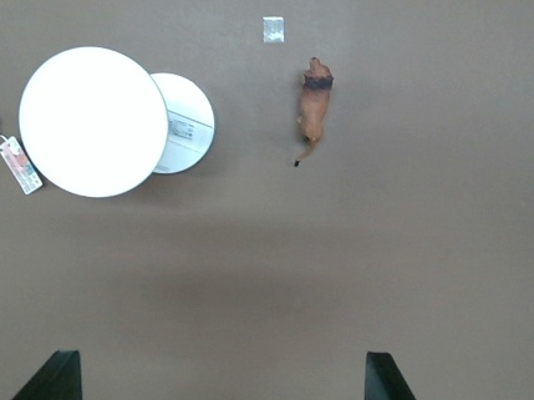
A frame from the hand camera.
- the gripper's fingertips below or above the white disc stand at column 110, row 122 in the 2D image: below
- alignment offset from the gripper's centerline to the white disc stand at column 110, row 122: 10 cm to the left, then 9 cm up
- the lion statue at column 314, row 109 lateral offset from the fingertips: 8 cm to the right
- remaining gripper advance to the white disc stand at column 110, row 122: 22 cm
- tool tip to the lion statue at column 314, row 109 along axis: 39 cm
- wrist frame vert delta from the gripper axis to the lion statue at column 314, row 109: 11 cm up
